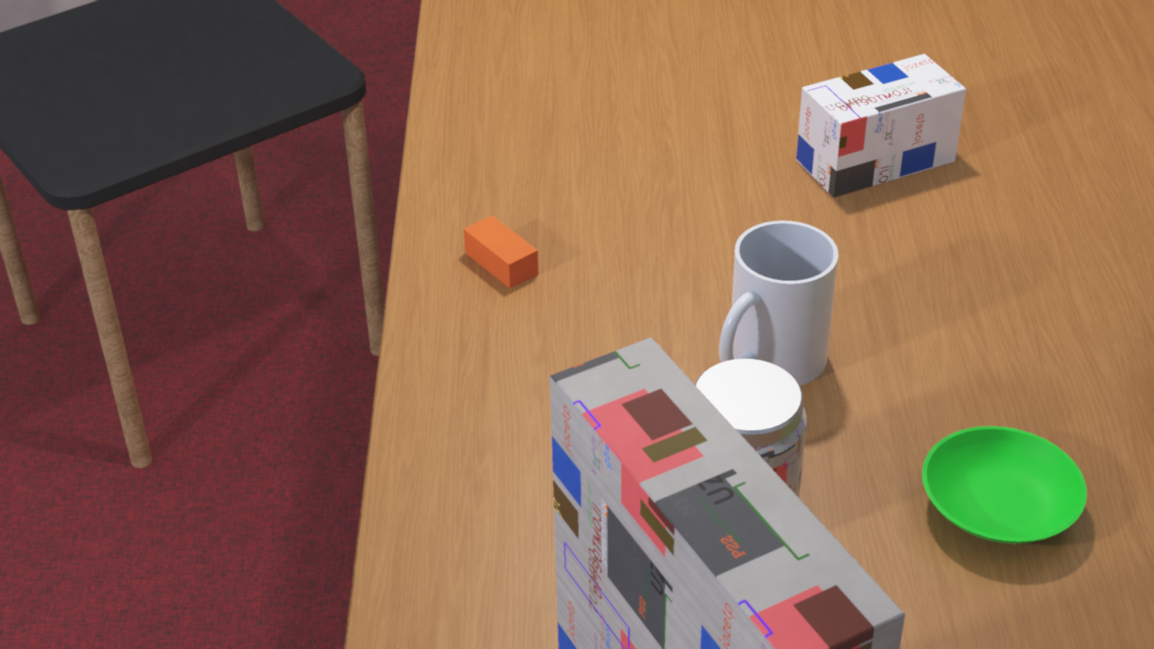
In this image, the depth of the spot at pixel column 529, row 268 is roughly 5ft.
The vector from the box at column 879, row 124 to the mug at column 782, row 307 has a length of 1ft.
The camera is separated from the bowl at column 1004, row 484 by 4ft.
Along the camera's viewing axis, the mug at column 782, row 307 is 4ft out.
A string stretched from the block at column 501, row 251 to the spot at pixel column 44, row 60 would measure 4ft.
